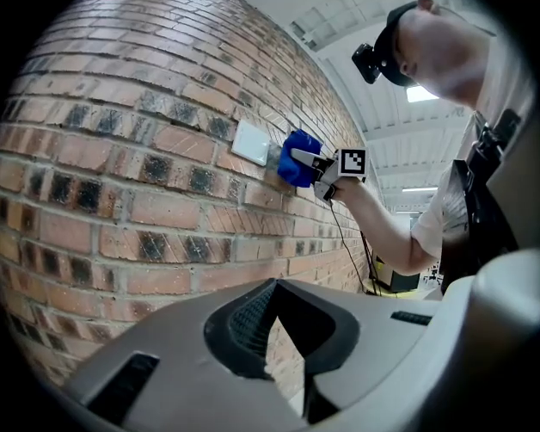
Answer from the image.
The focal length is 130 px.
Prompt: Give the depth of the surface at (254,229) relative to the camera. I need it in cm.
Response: 29.1 centimeters.

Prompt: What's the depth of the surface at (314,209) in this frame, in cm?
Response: 46.0 centimeters.

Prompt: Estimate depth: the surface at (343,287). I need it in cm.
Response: 76.6 centimeters.

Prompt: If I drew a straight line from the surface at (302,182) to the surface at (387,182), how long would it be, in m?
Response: 3.502 meters.

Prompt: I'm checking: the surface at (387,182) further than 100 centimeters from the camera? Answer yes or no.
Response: Yes.

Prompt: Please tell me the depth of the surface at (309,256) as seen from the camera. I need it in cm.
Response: 44.5 centimeters.

